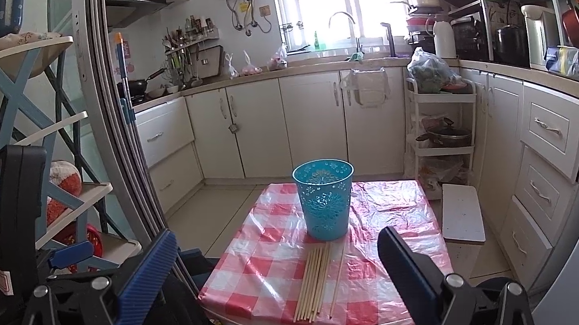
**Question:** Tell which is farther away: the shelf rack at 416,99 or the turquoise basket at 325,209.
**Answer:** The shelf rack.

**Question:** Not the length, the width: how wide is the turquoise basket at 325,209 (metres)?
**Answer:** 0.109 metres.

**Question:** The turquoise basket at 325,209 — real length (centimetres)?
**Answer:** 19.5 centimetres.

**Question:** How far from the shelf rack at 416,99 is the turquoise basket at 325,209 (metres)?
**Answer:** 0.868 metres.

